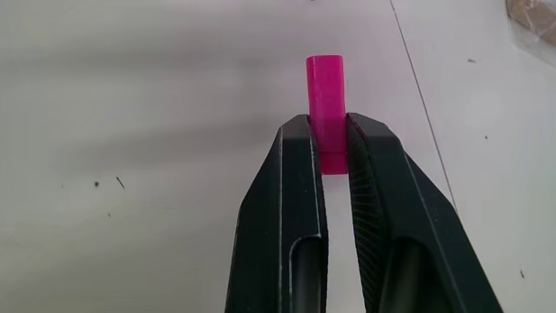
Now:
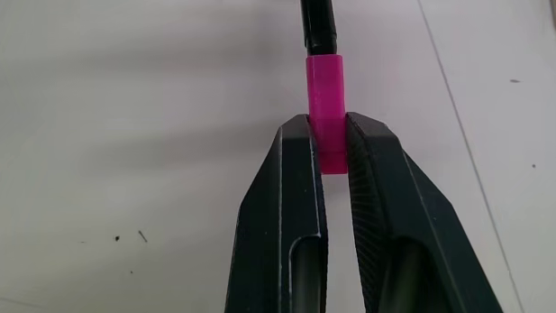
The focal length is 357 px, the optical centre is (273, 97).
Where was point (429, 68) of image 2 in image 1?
[395, 47]
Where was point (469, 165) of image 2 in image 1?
[432, 138]
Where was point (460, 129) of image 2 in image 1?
[423, 105]
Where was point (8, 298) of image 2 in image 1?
out of view
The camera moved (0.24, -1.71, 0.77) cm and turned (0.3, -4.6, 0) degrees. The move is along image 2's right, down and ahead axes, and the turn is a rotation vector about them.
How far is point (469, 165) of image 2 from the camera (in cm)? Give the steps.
Match in image 1: (432, 138)
Lens distortion: small
Without the rotation = (432, 138) rotated by (-0.3, 4.6, 0) degrees = (468, 142)
Disparity in y = 142 - 165 = -23 px
Pixels from centre = 142 - 97 = 45 px
Depth = (focal length * move down - pixels from centre * move ahead) / disparity = (357 * (-1.71) - 45 * 0.77) / (-23) = (-610.47 - 34.65) / (-23) = -645.12 / (-23) = 28.0 cm
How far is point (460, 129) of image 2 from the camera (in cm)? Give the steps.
Match in image 1: (423, 105)
Lens distortion: small
Without the rotation = (423, 105) rotated by (-0.3, 4.6, 0) degrees = (458, 107)
Disparity in y = 107 - 129 = -22 px
Pixels from centre = 107 - 97 = 10 px
Depth = (focal length * move down - pixels from centre * move ahead) / disparity = (357 * (-1.71) - 10 * 0.77) / (-22) = (-610.47 - 7.7) / (-22) = -618.17 / (-22) = 28.1 cm
